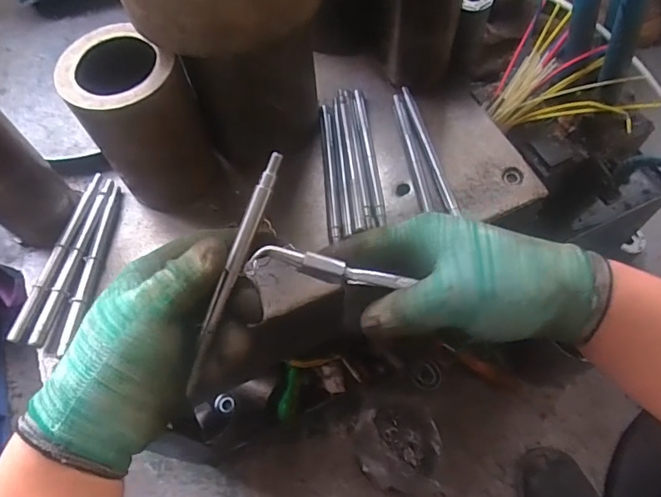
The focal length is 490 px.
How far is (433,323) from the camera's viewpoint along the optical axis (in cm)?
27.1

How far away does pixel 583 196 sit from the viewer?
0.59 metres

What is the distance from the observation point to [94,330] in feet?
0.84

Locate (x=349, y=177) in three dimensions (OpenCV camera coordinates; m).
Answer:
(0.017, -0.066, 0.450)

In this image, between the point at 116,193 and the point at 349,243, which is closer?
the point at 349,243

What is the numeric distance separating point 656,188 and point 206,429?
746 millimetres

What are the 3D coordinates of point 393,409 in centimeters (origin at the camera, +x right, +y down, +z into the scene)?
(10.0, 25.7, 77.7)

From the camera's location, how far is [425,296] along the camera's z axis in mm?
272

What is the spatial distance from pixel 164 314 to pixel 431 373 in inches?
23.78

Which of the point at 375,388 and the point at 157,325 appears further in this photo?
the point at 375,388

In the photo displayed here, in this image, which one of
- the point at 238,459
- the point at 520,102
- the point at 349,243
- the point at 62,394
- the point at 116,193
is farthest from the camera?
the point at 238,459

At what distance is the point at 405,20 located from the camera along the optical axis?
17.78 inches

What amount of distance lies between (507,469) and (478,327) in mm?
590

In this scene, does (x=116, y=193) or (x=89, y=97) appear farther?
(x=116, y=193)

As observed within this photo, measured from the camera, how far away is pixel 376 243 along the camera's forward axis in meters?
0.30

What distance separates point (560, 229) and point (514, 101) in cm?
17.9

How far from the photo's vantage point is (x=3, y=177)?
1.236ft

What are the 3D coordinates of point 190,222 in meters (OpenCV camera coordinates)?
(-0.129, -0.024, 0.449)

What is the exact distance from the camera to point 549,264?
0.27 metres

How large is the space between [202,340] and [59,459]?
0.315 ft

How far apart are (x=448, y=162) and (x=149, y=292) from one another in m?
0.31

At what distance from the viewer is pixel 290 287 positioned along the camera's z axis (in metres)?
0.41

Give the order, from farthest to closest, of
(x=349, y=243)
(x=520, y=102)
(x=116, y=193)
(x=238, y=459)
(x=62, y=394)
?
(x=238, y=459)
(x=520, y=102)
(x=116, y=193)
(x=349, y=243)
(x=62, y=394)
